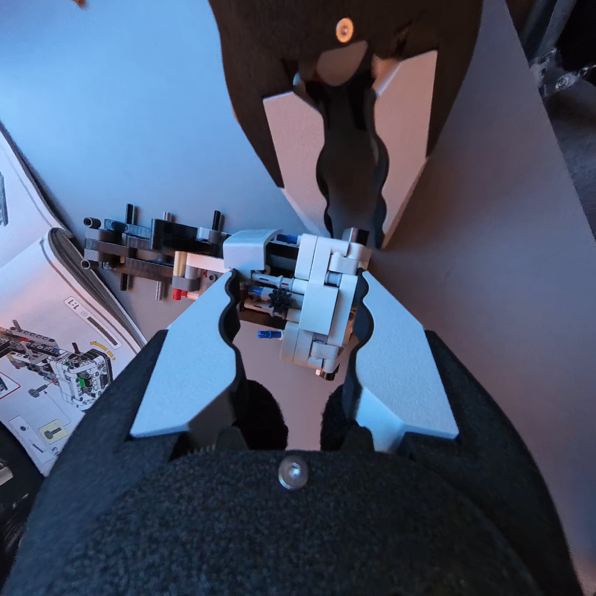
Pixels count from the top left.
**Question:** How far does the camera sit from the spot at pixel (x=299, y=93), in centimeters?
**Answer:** Looks like 10.9 cm.

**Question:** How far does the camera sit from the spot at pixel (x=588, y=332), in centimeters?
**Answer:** Looks like 17.6 cm.

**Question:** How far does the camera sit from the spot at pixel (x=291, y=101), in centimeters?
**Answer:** Looks like 10.8 cm.

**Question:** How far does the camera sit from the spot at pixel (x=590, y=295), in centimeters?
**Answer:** Looks like 17.2 cm.

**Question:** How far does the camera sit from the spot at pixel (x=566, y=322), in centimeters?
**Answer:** Looks like 17.6 cm.

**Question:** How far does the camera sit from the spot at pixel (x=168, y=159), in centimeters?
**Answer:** Looks like 19.2 cm.

